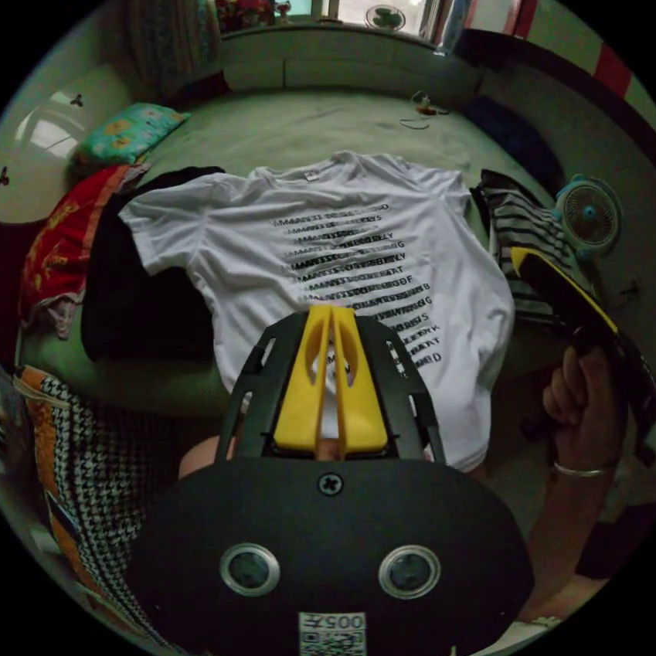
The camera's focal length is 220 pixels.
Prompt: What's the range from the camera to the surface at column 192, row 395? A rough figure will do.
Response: 33 cm

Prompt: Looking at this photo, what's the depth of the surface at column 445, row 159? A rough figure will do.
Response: 55 cm

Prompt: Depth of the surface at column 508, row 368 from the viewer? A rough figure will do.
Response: 36 cm

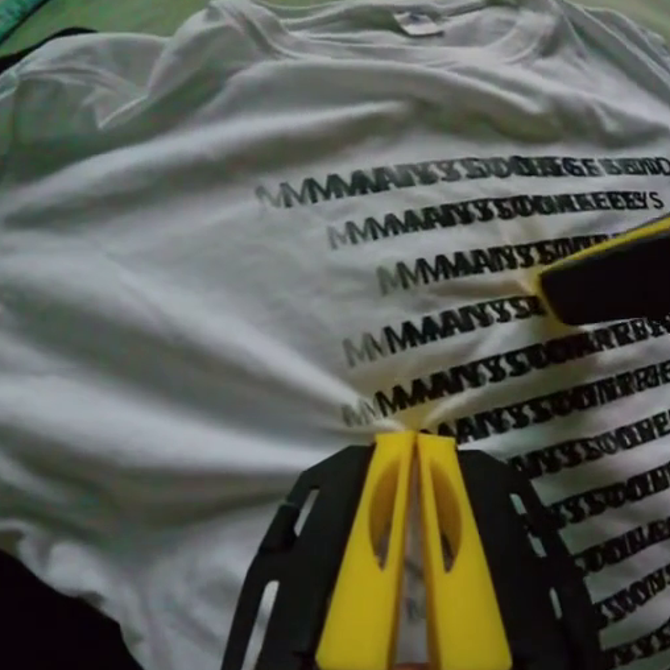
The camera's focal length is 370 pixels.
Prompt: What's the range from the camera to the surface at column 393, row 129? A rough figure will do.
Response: 20 cm

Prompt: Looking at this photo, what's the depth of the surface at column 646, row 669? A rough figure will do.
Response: 9 cm

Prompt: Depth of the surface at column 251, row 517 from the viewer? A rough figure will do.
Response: 15 cm

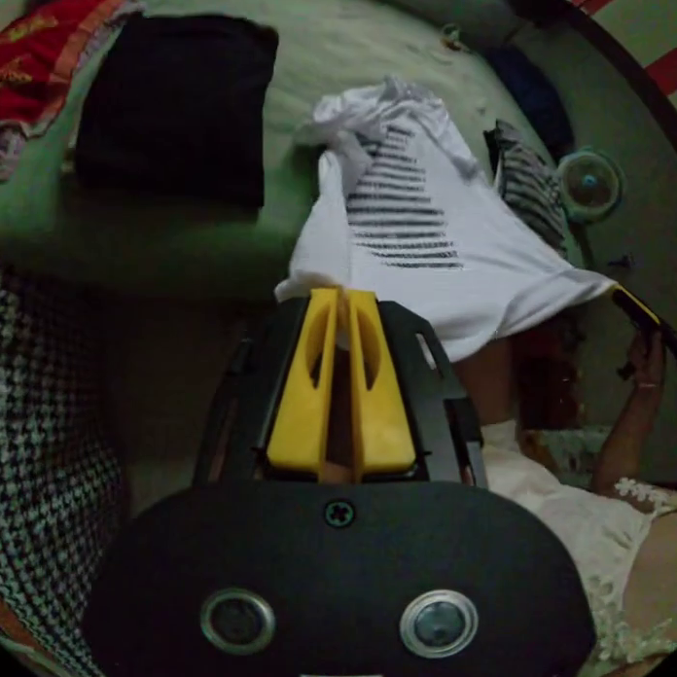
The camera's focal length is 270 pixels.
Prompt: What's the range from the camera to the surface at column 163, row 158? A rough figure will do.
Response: 26 cm

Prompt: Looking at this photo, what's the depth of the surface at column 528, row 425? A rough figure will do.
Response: 126 cm

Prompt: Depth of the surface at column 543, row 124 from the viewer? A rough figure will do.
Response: 89 cm

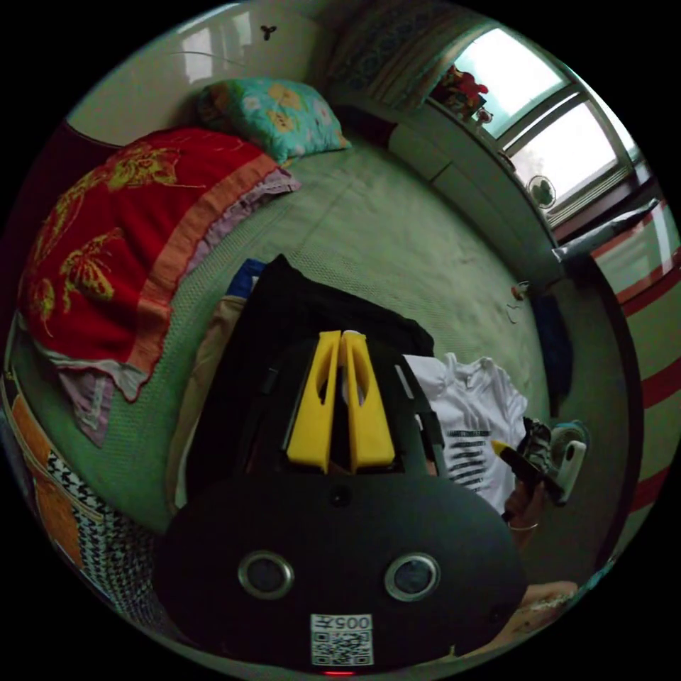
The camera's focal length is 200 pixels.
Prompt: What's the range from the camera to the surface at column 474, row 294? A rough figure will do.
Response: 65 cm

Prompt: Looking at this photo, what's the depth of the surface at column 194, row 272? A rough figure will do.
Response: 26 cm

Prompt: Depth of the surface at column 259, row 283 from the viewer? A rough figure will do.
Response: 19 cm

